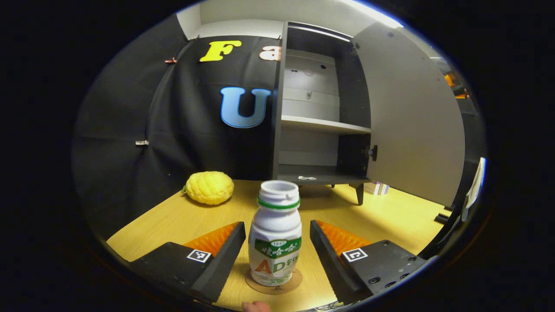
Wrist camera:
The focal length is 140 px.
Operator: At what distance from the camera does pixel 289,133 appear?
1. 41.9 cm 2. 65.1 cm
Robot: 2.
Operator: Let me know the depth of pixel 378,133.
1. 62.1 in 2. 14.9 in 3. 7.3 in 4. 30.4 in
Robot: 2.
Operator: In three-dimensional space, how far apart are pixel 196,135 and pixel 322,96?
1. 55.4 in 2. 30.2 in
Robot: 2.
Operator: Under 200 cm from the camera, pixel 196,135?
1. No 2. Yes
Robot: 2.
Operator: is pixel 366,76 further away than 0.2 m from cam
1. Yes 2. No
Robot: 1.
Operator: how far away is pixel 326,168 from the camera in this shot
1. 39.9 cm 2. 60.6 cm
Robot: 2.
